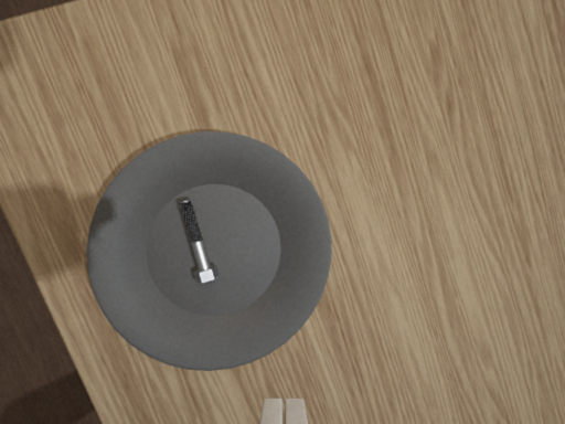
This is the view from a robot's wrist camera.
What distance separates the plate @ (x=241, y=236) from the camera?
39.1 centimeters.
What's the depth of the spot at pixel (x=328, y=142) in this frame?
40.5 centimeters.
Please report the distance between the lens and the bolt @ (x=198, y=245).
36.8 centimeters.
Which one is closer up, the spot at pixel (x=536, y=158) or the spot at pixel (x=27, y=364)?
The spot at pixel (x=536, y=158).
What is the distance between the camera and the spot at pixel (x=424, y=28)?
41.6 centimeters.
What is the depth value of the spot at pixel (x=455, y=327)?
45.2 centimeters.
